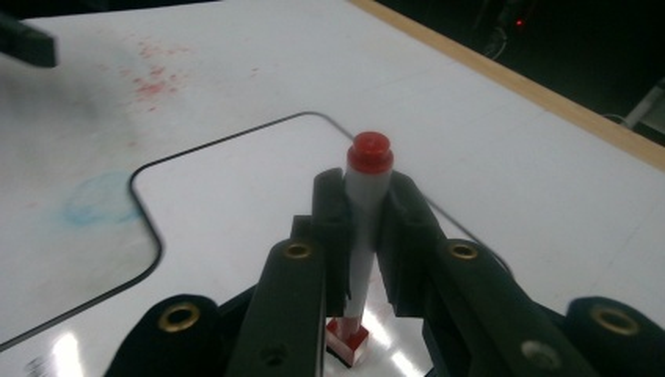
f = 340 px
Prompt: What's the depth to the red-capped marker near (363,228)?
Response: The estimated depth of the red-capped marker near (363,228) from the camera is 3.7 in.

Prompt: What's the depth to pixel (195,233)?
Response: The estimated depth of pixel (195,233) from the camera is 7.7 in.

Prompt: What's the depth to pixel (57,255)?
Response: The estimated depth of pixel (57,255) from the camera is 7.1 in.

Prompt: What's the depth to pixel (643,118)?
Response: The estimated depth of pixel (643,118) from the camera is 51.1 in.

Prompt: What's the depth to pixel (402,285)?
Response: The estimated depth of pixel (402,285) from the camera is 3.1 in.

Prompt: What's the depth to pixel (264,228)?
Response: The estimated depth of pixel (264,228) from the camera is 8.1 in.

